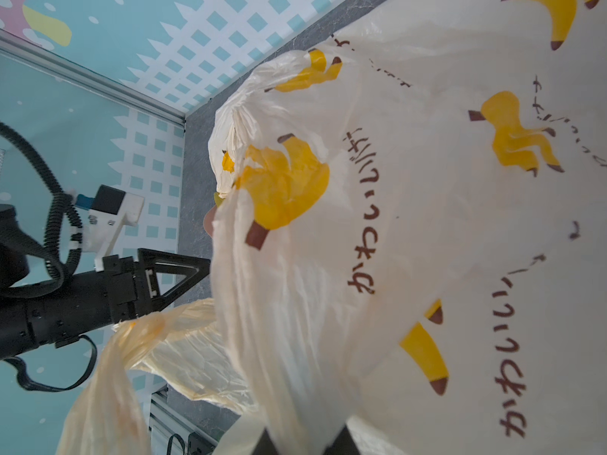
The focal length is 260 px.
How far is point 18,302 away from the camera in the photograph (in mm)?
231

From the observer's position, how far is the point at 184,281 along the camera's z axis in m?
0.290

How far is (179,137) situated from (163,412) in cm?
70.2

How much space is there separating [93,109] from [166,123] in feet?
0.577

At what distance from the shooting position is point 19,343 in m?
0.228

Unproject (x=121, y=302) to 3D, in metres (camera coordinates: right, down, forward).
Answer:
(-0.173, 0.067, 0.249)

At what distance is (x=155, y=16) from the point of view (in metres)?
0.478

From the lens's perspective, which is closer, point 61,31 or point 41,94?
point 61,31

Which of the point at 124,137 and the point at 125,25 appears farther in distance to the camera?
the point at 124,137

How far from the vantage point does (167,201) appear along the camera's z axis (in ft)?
2.476

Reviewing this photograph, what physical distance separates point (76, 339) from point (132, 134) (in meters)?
0.609

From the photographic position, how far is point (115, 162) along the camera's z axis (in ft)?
2.170

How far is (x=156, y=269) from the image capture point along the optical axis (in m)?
0.279

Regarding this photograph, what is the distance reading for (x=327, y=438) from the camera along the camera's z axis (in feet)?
0.211

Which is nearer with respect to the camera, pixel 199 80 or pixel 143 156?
pixel 199 80

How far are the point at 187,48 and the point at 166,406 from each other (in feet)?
2.540

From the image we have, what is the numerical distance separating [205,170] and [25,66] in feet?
1.343

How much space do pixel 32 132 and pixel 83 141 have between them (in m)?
0.084

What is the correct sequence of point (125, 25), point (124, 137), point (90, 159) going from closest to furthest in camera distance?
point (125, 25) → point (90, 159) → point (124, 137)

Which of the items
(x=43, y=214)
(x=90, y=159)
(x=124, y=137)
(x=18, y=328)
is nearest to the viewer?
(x=18, y=328)

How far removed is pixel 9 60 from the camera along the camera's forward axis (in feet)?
1.722

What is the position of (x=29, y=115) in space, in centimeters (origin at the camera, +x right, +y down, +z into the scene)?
(-58.4, -22.4, 54.4)

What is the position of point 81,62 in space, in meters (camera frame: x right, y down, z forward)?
(-0.514, -0.359, 0.585)
